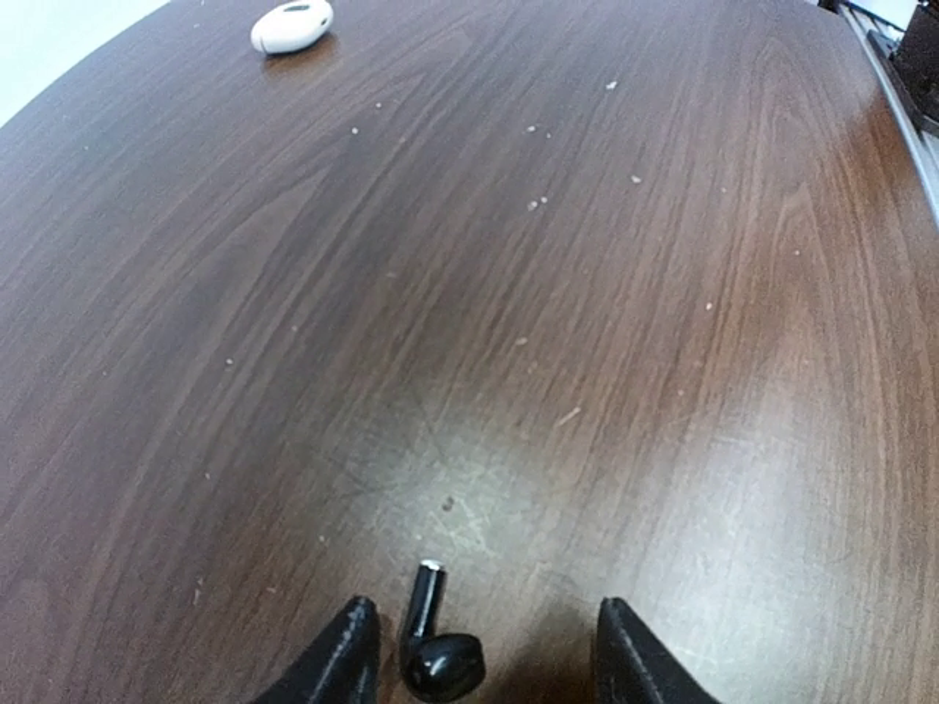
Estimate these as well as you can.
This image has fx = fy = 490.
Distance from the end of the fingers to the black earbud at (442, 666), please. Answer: Around 1.3 cm.
